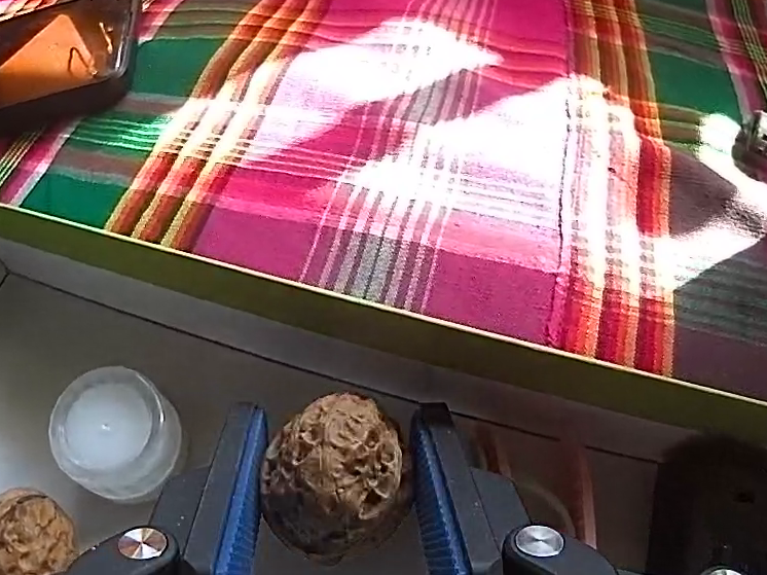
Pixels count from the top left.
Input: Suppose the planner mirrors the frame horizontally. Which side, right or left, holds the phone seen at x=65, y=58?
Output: right
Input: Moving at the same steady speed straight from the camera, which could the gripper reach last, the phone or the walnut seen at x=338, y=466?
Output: the phone
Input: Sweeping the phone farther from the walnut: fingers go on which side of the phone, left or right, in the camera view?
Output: right
